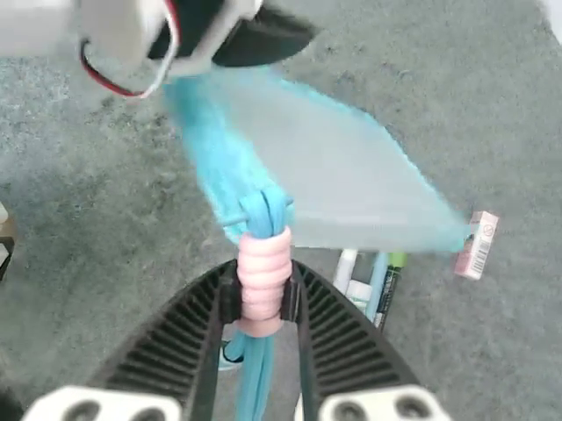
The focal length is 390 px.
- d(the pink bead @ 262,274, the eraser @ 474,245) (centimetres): 30
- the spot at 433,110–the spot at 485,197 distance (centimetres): 10
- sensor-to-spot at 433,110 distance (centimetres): 39
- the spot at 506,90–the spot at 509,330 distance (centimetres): 24
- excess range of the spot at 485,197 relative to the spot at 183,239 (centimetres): 9
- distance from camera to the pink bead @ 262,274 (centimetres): 12
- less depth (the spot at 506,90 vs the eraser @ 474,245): eraser @ 474,245
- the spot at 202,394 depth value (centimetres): 9
